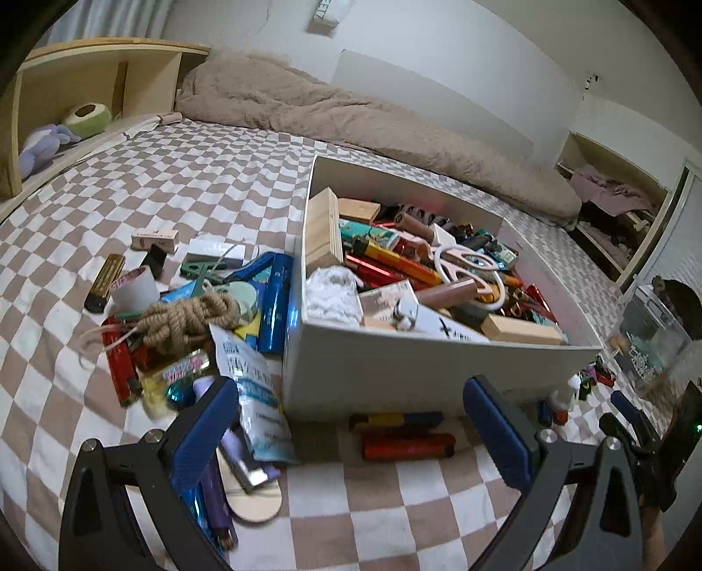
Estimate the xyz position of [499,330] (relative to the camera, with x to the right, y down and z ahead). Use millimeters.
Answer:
(101, 20, 160)

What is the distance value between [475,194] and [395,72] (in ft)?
2.236

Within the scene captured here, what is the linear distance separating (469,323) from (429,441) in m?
0.099

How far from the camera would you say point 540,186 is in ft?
3.126

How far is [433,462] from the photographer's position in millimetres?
179

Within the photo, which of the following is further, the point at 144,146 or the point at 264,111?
the point at 264,111

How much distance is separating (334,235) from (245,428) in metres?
0.162

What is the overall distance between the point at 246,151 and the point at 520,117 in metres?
1.443

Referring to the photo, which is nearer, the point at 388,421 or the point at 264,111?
the point at 388,421

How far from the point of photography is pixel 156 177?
0.357m

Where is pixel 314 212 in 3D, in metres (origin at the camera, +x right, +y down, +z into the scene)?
(-0.033, -0.086, 0.252)

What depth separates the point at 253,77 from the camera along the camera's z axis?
0.654 m

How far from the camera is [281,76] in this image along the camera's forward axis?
693mm

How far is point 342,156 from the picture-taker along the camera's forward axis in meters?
0.729

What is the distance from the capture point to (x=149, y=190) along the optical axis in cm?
32.4

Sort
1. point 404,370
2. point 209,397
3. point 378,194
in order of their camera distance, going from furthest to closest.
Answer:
1. point 378,194
2. point 404,370
3. point 209,397

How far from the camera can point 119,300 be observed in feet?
0.517
